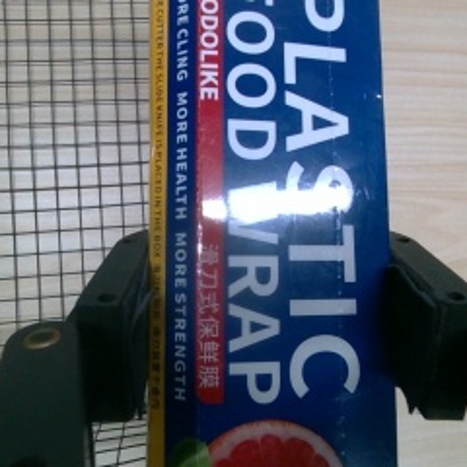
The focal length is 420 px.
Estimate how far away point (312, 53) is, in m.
0.09
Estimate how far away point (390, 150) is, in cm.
28.5
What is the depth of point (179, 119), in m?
0.08
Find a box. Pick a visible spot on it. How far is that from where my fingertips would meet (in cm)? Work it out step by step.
Where the fingertips would meet: at (258, 261), depth: about 11.4 cm
Box: at (271, 392), depth: about 7.6 cm
Ahead = object depth - fingertip depth = 7.6 - 11.4 = -3.8 cm
Right of the fingertips: about -0.1 cm
Down from the fingertips: about 2.1 cm
Distance = sqrt(ahead^2 + right^2 + down^2) = sqrt((-3.8)^2 + (-0.1)^2 + 2.1^2) = 4.3 cm
